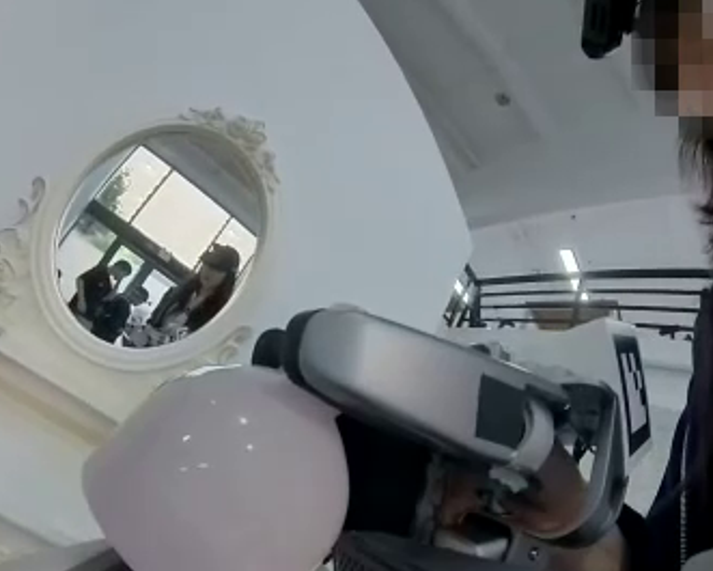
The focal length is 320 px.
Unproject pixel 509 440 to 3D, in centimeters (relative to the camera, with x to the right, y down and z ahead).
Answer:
(5.3, 4.7, 9.9)

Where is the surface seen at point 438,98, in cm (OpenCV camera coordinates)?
(115.8, -248.6, 438.1)

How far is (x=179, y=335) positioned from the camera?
681 mm

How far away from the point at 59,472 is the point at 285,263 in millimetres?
679

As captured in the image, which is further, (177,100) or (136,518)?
(177,100)

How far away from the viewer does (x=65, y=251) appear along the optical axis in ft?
1.767

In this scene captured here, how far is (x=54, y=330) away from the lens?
1.565 feet

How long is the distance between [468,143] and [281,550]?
5236 mm

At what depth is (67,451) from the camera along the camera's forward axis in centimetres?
35.3

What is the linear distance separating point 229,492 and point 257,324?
0.742m

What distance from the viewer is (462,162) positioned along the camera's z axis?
4779 millimetres

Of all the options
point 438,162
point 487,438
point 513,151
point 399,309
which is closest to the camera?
point 487,438

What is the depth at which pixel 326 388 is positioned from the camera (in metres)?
0.085

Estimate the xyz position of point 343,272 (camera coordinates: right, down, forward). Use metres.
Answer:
(-0.036, -0.038, 0.960)

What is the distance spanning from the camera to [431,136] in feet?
4.403

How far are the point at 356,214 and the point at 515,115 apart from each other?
4.154 metres

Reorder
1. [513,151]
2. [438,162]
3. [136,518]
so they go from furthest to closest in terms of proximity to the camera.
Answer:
[513,151]
[438,162]
[136,518]

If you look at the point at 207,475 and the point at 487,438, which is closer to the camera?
the point at 207,475

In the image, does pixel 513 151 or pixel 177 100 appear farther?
pixel 513 151

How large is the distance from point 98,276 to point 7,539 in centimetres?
57.6

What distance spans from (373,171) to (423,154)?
12.16 inches

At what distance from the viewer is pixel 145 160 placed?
68.1 cm

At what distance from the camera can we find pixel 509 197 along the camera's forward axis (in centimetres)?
453.5
